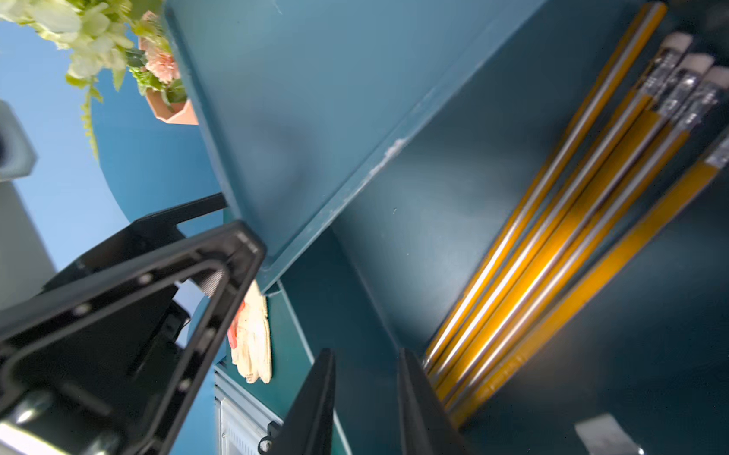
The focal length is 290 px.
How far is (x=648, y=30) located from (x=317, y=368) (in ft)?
0.51

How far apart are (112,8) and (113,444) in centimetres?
25.1

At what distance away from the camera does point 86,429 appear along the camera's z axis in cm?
8.1

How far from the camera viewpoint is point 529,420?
0.14 m

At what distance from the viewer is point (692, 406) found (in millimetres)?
104

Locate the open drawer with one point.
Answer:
(431,176)

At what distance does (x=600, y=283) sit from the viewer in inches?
4.72

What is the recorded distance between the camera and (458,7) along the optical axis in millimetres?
75

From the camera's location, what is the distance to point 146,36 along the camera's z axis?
0.21m

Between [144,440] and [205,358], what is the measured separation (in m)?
0.02

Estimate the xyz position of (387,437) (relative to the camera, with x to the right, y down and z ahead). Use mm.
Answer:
(11, 95, 148)

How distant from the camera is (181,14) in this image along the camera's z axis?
18.3cm

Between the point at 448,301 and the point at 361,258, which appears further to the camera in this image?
the point at 361,258

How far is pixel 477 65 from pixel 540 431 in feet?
0.48

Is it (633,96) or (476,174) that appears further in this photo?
(476,174)

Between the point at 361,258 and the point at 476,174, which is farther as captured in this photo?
the point at 361,258

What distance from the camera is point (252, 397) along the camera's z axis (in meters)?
0.59

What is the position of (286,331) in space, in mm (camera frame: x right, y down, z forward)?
(-133, 164, 505)
